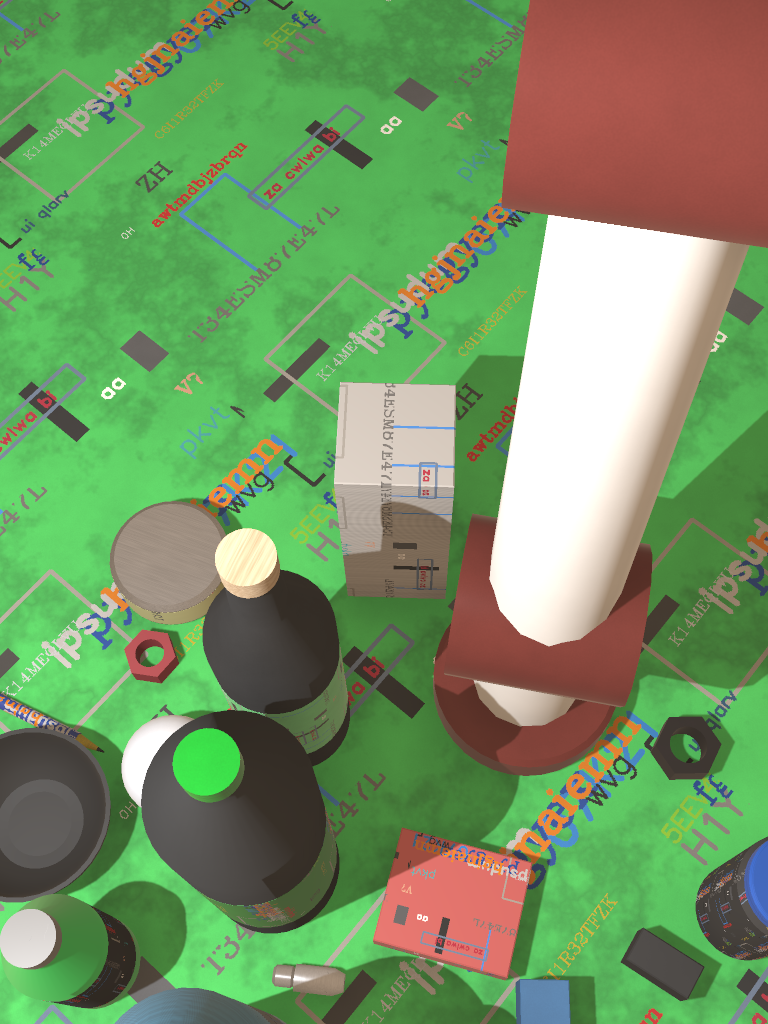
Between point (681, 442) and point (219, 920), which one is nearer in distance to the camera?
point (219, 920)

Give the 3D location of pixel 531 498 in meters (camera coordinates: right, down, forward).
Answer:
(0.068, -0.006, 0.592)

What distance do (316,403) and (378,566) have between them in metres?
0.178

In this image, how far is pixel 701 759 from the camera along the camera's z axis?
2.800 feet

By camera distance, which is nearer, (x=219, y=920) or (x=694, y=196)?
(x=694, y=196)

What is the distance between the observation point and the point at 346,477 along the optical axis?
74.8 cm

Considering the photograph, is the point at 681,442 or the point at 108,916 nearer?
the point at 108,916

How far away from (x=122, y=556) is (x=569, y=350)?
0.493 metres

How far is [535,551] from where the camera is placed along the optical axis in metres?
0.623

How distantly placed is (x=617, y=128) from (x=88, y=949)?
1.782ft

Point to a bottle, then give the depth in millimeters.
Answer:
(243, 819), 593 millimeters

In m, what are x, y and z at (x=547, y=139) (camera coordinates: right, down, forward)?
(0.049, -0.112, 0.385)

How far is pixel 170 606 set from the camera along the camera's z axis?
0.888 metres

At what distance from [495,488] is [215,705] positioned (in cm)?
26.1

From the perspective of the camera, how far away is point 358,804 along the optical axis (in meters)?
0.865

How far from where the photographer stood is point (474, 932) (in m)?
0.806

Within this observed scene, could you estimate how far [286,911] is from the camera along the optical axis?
74.8 cm

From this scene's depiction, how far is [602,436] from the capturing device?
0.526m
